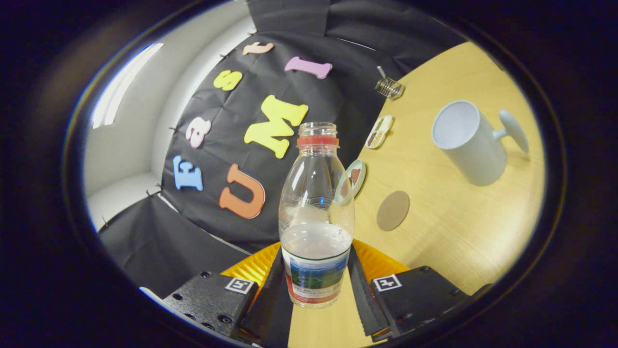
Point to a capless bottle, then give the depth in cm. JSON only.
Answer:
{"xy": [316, 212], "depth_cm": 9.9}

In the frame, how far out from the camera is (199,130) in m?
0.85

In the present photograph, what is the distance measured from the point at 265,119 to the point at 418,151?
0.78 m

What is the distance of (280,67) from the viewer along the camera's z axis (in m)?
0.74

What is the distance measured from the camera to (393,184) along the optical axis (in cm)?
33.7

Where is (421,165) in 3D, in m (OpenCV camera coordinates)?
(0.226, -0.036, 0.272)

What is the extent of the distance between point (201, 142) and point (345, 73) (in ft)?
3.46

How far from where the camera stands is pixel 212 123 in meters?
0.84

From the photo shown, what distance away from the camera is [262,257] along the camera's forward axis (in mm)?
106

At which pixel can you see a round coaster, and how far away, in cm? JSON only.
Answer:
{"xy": [393, 210], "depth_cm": 28.4}

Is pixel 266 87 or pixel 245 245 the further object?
pixel 245 245

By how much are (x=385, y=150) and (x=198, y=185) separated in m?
1.13

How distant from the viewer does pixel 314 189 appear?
0.326 ft

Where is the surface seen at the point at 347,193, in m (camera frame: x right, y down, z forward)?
(0.023, 0.010, 0.106)

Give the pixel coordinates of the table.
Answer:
(453, 232)

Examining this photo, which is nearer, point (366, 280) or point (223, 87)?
point (366, 280)

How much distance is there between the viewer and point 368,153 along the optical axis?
23.04 inches

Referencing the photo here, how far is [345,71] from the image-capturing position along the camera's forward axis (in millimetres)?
704

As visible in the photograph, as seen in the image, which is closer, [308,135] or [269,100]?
[308,135]

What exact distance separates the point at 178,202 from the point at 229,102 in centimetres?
94.2
